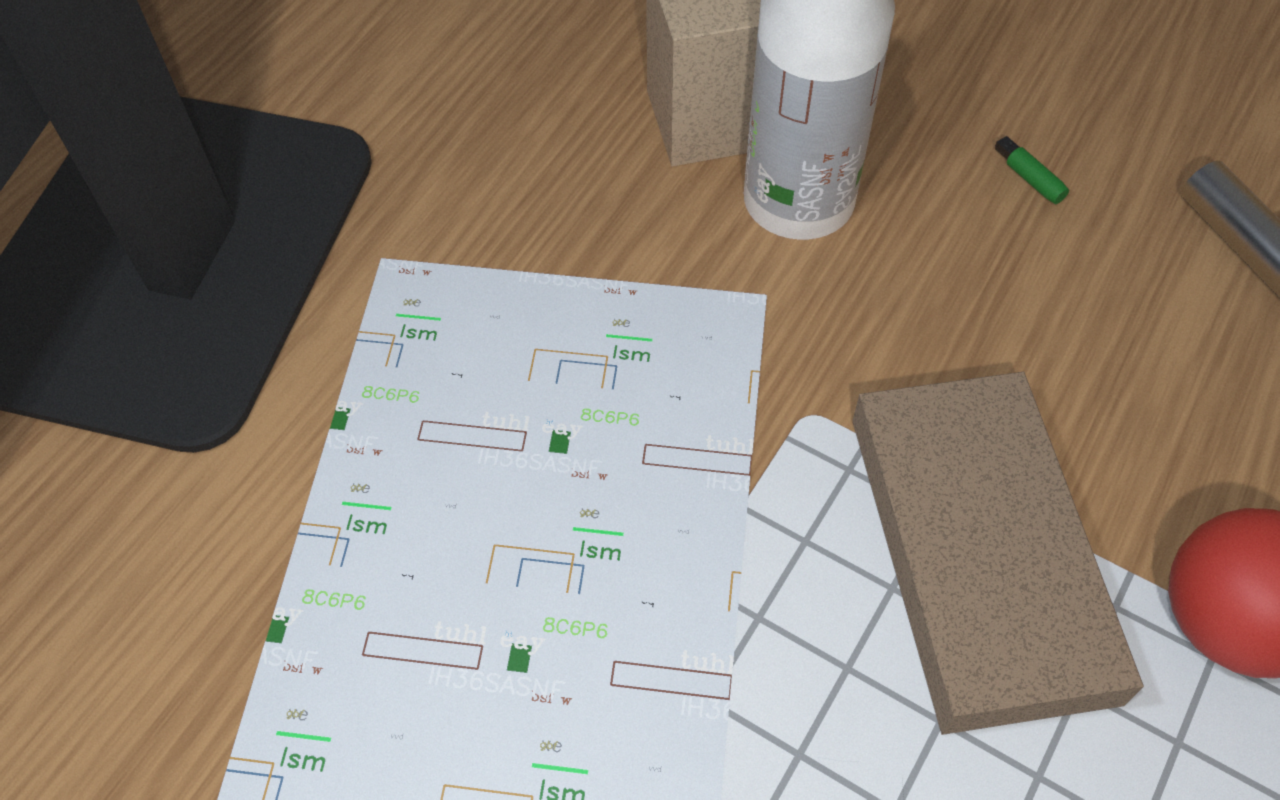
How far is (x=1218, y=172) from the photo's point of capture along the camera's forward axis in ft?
2.184

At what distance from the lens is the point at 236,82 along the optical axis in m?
0.748

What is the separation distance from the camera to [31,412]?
0.615m

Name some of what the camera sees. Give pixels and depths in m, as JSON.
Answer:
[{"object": "box", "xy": [702, 75], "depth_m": 0.652}]

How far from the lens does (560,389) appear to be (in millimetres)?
626

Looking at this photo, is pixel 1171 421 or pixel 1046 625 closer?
pixel 1046 625

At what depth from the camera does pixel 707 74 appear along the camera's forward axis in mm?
653

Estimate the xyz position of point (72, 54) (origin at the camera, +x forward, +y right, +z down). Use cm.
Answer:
(51.3, -23.6, -14.4)

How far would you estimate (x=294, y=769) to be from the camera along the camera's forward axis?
0.526m

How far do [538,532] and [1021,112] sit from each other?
386mm

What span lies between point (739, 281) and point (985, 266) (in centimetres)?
13.4

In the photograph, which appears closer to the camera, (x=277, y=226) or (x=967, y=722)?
(x=967, y=722)

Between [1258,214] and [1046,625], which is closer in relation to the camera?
[1046,625]

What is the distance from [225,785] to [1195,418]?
1.597 ft

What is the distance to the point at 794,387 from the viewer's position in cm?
62.7

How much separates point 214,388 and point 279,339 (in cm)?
4.1

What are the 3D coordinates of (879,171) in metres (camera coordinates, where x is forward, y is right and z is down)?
(0.704, 0.137, -0.130)

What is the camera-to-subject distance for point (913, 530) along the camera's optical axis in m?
0.552
